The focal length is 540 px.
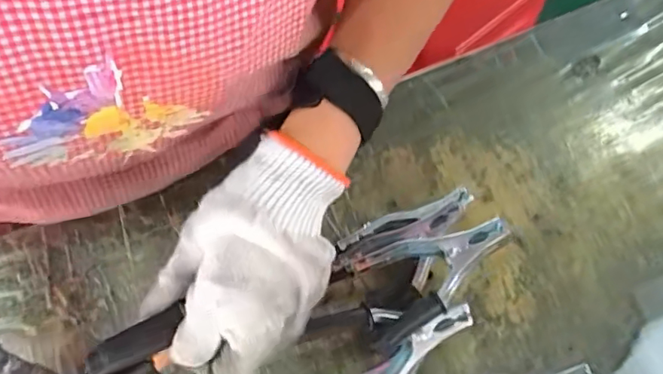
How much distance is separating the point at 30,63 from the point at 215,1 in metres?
0.077

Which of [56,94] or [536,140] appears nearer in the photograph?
[56,94]

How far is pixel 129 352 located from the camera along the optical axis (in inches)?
12.15

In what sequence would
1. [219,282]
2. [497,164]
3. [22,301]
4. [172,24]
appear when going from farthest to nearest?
[497,164], [22,301], [219,282], [172,24]

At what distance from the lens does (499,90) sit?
0.557 metres

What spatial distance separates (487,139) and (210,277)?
34.0cm

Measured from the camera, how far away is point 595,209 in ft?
1.679

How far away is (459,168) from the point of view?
522 mm

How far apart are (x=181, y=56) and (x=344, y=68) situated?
0.356 ft

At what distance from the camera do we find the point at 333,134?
1.066ft

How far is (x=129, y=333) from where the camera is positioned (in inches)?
12.31

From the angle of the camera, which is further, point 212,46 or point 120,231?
point 120,231

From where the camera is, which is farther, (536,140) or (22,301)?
(536,140)

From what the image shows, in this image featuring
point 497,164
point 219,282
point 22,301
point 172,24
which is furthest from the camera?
point 497,164

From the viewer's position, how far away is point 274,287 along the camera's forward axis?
302 millimetres

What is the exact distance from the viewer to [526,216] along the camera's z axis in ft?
1.687

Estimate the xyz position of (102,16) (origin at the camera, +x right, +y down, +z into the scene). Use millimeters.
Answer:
(-88, -66, 207)

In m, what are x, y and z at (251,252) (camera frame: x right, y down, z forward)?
(-0.044, 0.036, 0.295)

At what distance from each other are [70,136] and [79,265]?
0.258 meters

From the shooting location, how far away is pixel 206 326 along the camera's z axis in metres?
0.296

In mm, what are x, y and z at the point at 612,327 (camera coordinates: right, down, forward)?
(254, 127, 485)

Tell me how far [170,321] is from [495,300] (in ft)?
0.976

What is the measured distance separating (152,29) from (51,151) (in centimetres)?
8.7
